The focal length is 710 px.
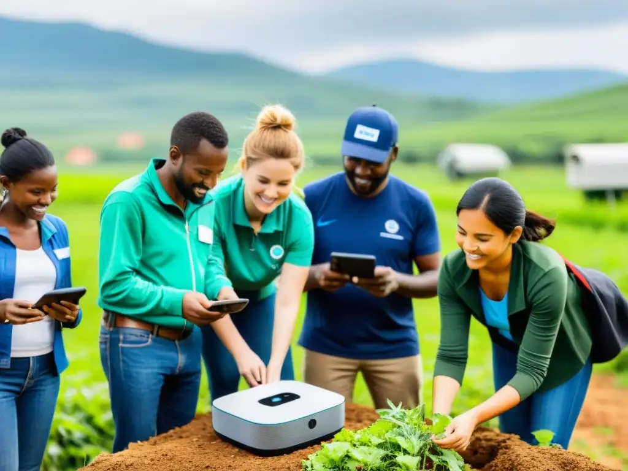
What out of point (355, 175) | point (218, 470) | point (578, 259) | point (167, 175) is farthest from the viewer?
point (578, 259)

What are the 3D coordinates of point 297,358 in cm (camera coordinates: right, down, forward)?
(-17, 127, 728)

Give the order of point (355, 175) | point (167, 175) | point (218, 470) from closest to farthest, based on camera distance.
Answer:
point (218, 470)
point (167, 175)
point (355, 175)

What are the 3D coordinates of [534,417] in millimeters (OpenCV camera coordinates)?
(906, 750, 2904)

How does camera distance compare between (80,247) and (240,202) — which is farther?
(80,247)

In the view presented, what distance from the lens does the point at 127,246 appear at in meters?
2.62

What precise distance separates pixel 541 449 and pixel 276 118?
1.64 meters

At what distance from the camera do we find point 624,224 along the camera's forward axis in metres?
15.4

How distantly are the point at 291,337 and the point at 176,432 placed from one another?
647 millimetres

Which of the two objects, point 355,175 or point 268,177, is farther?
point 355,175

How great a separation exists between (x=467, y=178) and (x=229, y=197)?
20.6m

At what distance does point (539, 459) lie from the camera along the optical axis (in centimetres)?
236

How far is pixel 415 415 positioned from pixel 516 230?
29.6 inches

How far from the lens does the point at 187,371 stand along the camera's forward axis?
2883mm

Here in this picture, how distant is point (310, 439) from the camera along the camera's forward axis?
2502 mm

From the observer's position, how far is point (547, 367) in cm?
270

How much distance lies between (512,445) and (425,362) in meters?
4.23

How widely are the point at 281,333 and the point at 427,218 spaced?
1.01 metres

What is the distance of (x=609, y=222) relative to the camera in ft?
51.5

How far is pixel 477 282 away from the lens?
9.10 ft

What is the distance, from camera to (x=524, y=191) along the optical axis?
66.3 feet

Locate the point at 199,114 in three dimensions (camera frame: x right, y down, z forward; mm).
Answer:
(-439, -460, 2697)
